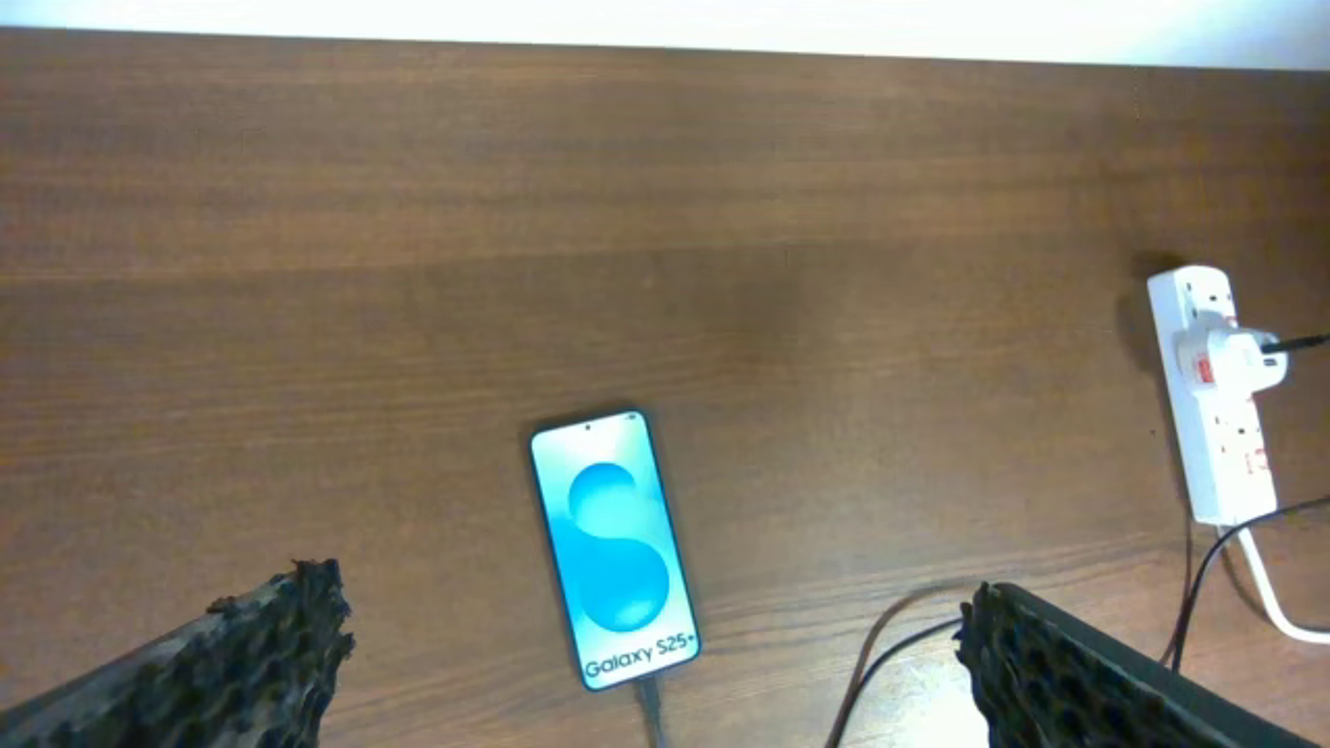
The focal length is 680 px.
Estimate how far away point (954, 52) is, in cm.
54.1
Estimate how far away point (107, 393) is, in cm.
36.2
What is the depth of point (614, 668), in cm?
40.1
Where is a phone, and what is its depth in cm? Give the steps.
Location: (593, 456)
Edge pixels: (582, 422), (644, 674)
Size in pixels = sqrt((644 - 582)^2 + (674 - 422)^2) = 260 px
Physical size ≈ 15.6 cm
Depth = focal length * physical size / size in pixels = 680 * 15.6 / 260 = 40.8 cm
